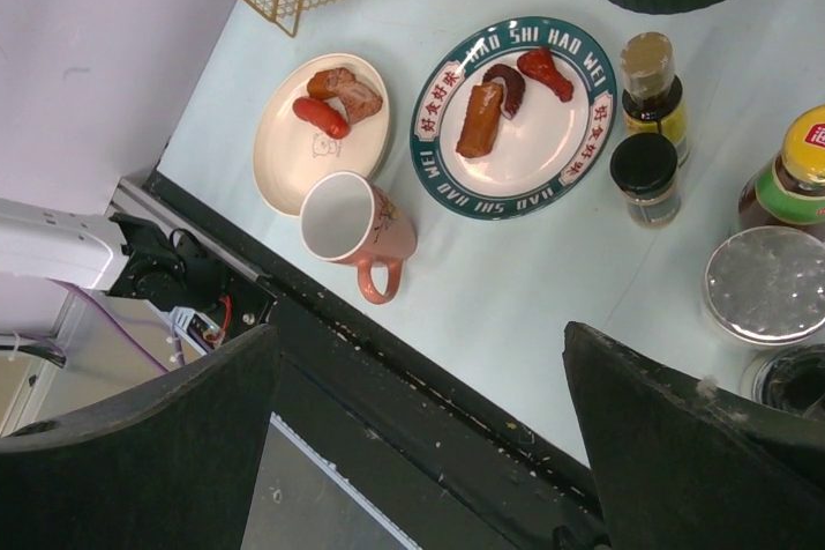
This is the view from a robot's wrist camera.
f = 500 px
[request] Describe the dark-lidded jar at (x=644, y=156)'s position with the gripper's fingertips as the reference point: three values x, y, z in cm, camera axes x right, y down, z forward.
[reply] (14.4, -9.3, 17.0)
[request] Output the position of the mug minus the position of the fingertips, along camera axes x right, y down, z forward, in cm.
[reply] (-6.5, -7.9, 31.4)
